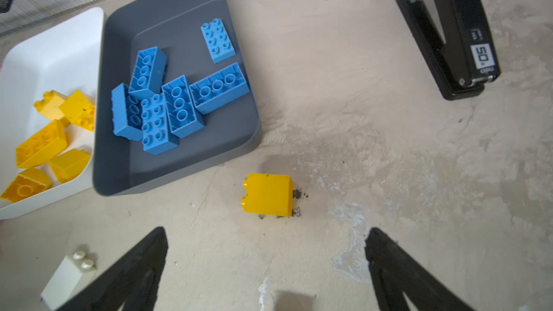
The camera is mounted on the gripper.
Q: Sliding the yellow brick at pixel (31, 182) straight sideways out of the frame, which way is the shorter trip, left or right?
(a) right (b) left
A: (b) left
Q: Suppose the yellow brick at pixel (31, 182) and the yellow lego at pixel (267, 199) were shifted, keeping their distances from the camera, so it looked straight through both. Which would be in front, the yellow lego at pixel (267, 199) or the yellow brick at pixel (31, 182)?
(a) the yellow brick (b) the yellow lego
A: (b) the yellow lego
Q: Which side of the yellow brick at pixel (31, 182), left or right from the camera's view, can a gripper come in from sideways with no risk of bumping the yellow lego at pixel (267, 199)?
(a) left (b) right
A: (a) left
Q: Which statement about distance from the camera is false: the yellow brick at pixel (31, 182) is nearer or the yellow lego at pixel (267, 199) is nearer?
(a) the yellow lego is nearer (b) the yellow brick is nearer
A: (b) the yellow brick is nearer
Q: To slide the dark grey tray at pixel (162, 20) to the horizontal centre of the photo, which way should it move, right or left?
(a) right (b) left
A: (a) right
